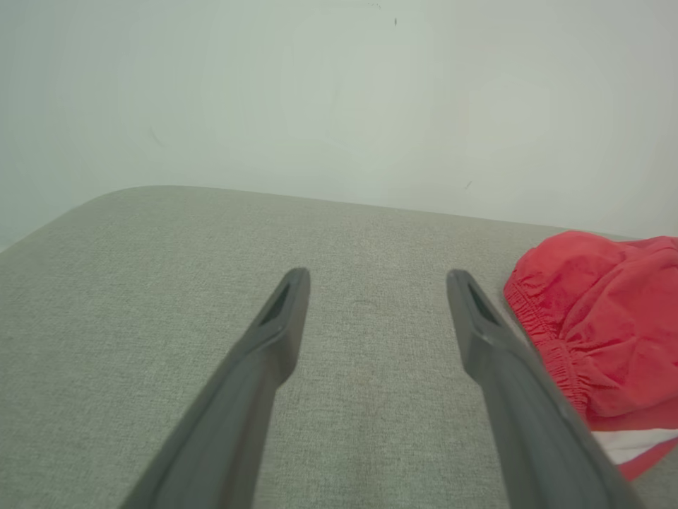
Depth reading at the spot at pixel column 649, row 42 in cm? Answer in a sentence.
It's 52 centimetres away.
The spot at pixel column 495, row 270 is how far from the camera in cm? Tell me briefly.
35 centimetres from the camera.
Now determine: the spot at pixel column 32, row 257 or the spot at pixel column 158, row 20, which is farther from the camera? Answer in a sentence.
That's the spot at pixel column 158, row 20.
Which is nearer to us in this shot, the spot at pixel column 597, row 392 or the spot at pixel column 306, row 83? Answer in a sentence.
The spot at pixel column 597, row 392 is closer.
